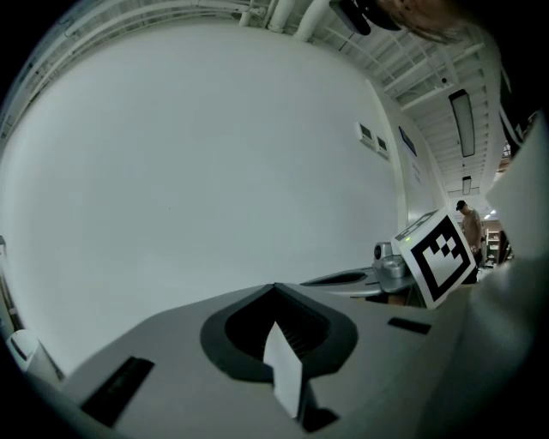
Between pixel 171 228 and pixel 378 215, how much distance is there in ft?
1.896

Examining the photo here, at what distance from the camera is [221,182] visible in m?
0.230

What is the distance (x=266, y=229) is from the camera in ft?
0.827

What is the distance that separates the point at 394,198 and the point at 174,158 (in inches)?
29.22

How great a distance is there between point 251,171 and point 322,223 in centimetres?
19.9

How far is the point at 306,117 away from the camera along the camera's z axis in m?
0.307

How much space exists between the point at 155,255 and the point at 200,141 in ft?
0.779

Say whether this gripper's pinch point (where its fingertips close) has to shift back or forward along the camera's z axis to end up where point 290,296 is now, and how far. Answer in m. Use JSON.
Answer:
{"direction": "back", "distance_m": 0.029}

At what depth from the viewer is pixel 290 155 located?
11.03 inches

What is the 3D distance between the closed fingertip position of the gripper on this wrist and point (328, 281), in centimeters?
8.8

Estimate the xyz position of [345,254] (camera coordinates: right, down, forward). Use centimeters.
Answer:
(18.9, 9.5, 31.6)

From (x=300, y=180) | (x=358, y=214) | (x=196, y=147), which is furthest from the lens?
(x=358, y=214)

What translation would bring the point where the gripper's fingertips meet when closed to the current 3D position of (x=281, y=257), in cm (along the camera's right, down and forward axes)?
(0.7, 2.7, 14.9)

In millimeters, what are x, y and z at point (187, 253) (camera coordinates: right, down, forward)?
(-157, 62, 203)

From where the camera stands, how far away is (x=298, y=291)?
0.284 ft

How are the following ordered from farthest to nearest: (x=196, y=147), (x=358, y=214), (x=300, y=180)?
(x=358, y=214), (x=300, y=180), (x=196, y=147)

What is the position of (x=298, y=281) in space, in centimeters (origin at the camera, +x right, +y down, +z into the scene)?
(5.2, 13.9, 26.7)

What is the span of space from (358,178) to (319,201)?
187 millimetres

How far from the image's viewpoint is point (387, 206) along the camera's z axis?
40.6cm

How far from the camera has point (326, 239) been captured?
0.297 meters

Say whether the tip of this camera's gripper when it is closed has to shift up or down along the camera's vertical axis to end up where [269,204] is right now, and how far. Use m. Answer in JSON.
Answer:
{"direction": "up", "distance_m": 0.082}

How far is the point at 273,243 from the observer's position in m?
0.255

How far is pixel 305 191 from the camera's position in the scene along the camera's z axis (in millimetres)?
286

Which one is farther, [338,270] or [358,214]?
[358,214]

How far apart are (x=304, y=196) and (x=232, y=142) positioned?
195 millimetres

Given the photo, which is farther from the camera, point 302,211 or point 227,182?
point 302,211

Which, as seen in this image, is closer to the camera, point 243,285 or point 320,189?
point 243,285
